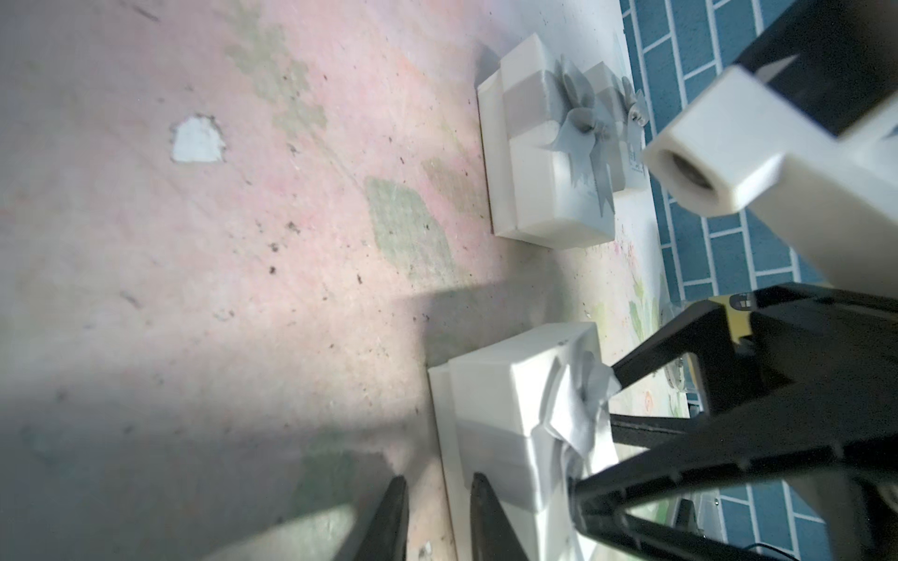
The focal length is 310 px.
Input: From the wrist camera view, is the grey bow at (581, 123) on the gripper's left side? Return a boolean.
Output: false
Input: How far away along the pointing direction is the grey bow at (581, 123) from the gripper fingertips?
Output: about 9.3 centimetres
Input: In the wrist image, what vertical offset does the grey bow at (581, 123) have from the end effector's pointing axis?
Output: 9.1 centimetres up
